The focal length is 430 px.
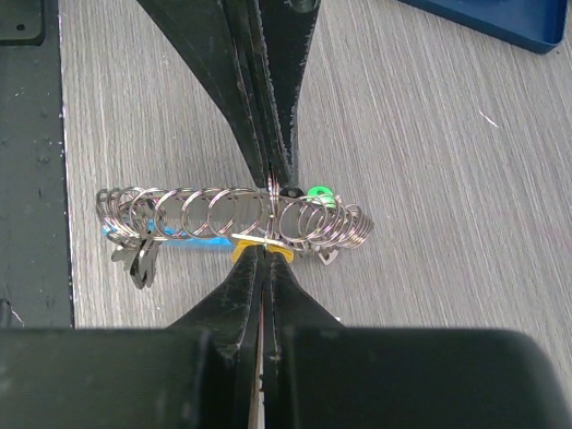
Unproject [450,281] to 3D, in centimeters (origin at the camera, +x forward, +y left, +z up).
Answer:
(35.7, -13.5, -5.5)

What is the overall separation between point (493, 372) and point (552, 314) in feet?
1.32

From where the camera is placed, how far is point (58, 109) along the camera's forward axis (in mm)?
321

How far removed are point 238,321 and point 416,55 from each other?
0.38m

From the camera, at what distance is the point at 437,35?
0.41 m

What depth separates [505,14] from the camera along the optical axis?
0.43 meters

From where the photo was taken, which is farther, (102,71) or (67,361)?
(102,71)

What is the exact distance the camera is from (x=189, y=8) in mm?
95

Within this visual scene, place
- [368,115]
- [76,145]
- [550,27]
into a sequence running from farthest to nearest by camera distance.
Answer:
[550,27], [368,115], [76,145]

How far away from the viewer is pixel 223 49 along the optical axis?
106mm

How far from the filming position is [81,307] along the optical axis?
294mm

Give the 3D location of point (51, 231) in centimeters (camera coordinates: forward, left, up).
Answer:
(30.0, 16.9, -1.3)

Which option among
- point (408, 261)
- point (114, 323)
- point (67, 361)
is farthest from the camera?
point (408, 261)

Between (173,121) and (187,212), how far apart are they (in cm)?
20.5

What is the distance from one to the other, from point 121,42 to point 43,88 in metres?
0.07

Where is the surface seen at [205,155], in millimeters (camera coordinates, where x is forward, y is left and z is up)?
(338, 64, 47)

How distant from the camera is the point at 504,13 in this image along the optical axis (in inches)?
16.97

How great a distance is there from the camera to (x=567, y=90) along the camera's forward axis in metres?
0.43

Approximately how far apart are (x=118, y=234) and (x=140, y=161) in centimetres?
17.2

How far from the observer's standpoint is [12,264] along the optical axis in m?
0.29

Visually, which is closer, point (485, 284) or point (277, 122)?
point (277, 122)

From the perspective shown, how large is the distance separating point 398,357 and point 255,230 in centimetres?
12.6
